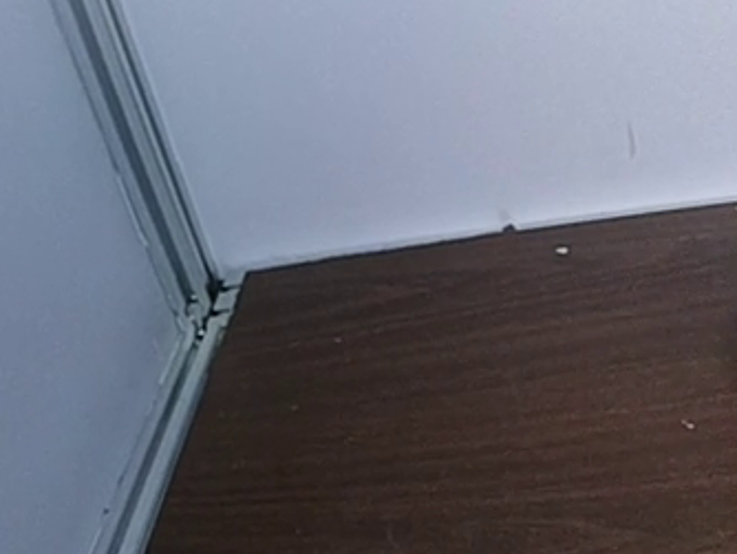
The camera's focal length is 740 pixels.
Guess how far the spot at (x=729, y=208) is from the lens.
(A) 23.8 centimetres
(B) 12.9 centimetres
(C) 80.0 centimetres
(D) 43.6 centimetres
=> D
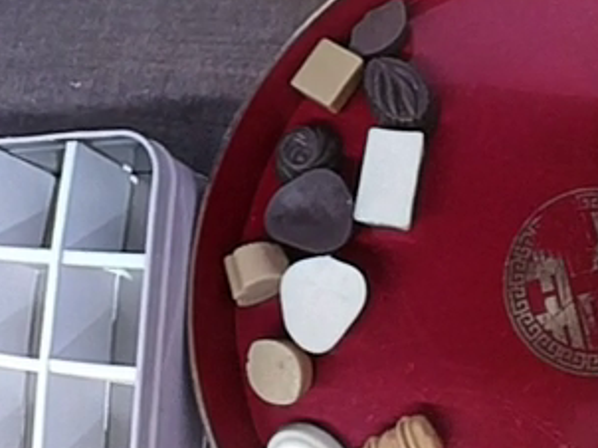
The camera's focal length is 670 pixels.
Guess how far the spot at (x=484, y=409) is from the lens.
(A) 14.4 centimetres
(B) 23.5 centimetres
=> B
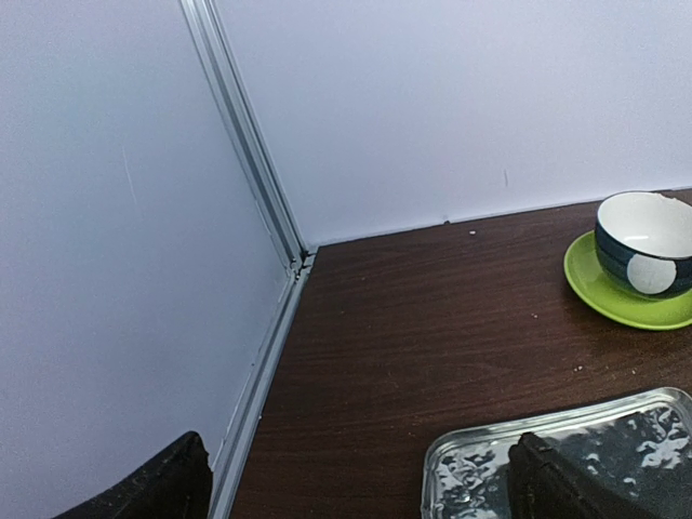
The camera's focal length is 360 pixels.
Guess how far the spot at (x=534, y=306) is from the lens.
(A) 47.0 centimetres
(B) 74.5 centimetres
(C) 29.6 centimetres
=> C
